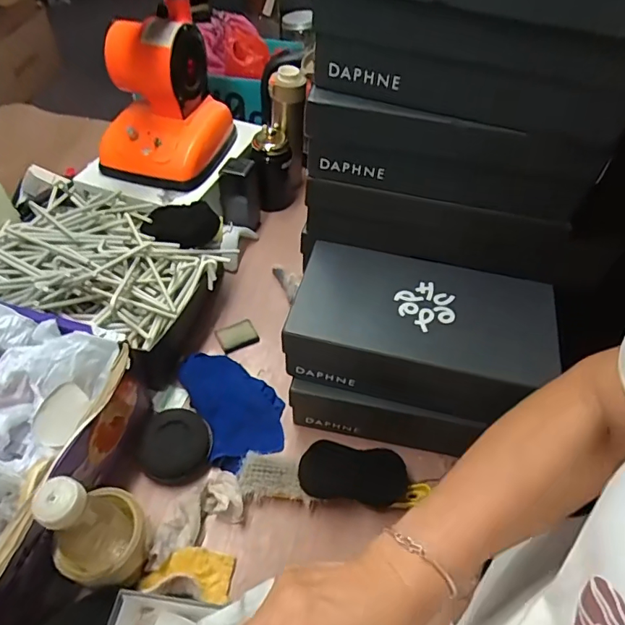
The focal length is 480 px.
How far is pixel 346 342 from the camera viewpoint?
518 millimetres

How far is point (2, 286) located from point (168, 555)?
0.42 meters

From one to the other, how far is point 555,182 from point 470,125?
0.11 meters

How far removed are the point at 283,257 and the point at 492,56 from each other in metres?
0.50

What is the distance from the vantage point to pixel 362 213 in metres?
0.56

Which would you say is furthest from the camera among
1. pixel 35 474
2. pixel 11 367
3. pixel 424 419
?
pixel 424 419

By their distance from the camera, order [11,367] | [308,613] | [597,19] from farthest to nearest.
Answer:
[11,367] > [597,19] > [308,613]

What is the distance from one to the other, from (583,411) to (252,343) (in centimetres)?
49.3

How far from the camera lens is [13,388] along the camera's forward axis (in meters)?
0.52

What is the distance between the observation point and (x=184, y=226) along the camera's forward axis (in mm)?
699

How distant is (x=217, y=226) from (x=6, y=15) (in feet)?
4.06

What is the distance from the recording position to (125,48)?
71.5 centimetres

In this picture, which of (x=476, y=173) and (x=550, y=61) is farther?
(x=476, y=173)

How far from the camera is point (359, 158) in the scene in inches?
20.24

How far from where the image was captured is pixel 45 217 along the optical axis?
2.335 ft

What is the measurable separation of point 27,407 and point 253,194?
0.52 metres

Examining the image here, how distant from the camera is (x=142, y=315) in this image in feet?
2.21

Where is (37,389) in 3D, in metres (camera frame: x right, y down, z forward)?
(-0.304, 0.085, 0.529)

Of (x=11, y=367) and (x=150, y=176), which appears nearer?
(x=11, y=367)

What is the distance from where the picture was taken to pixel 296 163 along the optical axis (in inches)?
34.32

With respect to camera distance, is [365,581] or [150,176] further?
[150,176]

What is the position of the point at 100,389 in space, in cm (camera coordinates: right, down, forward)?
(-24.2, 8.8, 54.8)

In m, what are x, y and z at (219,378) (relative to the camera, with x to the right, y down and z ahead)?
(-0.128, 0.091, 0.663)
